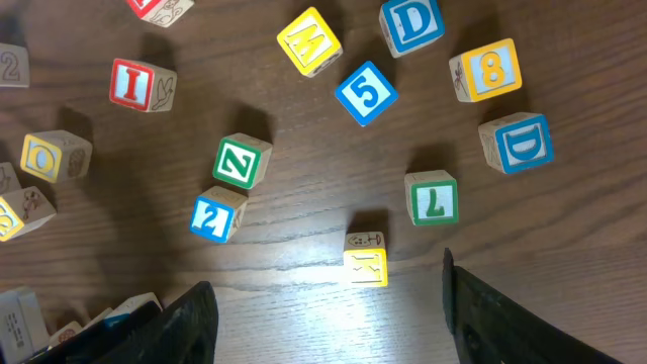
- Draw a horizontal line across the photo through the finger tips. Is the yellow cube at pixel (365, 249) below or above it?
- The yellow cube at pixel (365, 249) appears above the finger tips in the photo.
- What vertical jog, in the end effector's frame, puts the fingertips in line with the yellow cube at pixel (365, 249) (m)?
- The up/down offset of the yellow cube at pixel (365, 249) from the tool axis, in gripper coordinates, is 0.068 m down.
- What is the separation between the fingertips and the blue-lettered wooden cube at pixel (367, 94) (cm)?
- 14.4 cm in a straight line.
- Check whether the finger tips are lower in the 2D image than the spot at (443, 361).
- No.
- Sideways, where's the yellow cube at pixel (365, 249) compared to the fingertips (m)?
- For the yellow cube at pixel (365, 249): 0.031 m to the right.
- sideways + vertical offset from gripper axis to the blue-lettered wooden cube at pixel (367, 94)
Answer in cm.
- The alignment correction needed for the blue-lettered wooden cube at pixel (367, 94) in the gripper frame is 2.8 cm to the right and 3.5 cm up.
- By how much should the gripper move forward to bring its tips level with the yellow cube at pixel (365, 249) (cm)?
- Approx. 11.8 cm.
